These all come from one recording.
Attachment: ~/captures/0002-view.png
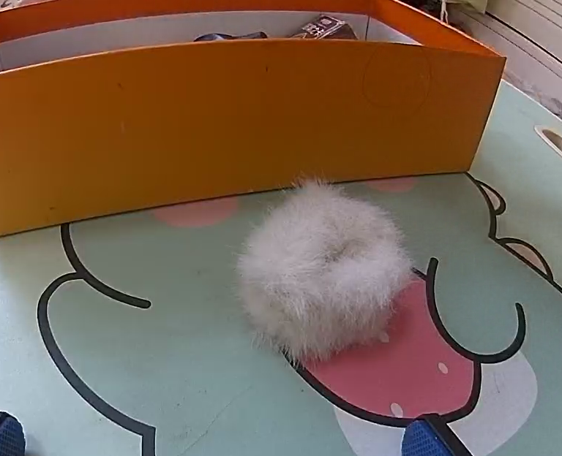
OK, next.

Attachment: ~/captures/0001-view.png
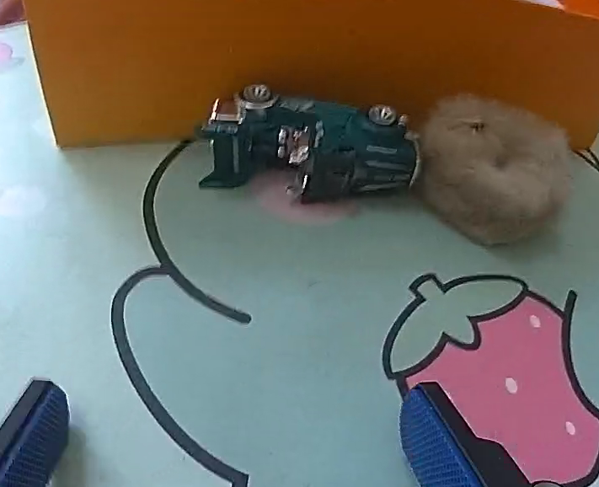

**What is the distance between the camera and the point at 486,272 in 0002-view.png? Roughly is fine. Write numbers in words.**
seventeen centimetres

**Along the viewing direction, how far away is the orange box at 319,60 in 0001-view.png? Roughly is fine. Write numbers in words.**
seventeen centimetres

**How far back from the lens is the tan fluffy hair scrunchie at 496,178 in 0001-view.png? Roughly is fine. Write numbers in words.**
fifteen centimetres

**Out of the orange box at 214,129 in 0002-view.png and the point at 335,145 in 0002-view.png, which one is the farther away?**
the point at 335,145 in 0002-view.png

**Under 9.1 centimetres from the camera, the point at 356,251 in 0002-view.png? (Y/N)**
N

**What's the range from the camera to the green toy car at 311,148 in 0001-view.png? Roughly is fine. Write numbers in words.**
sixteen centimetres

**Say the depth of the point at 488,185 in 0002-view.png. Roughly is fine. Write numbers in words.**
twenty-three centimetres

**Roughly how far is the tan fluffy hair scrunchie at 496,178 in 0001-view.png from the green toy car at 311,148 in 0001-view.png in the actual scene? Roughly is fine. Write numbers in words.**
six centimetres

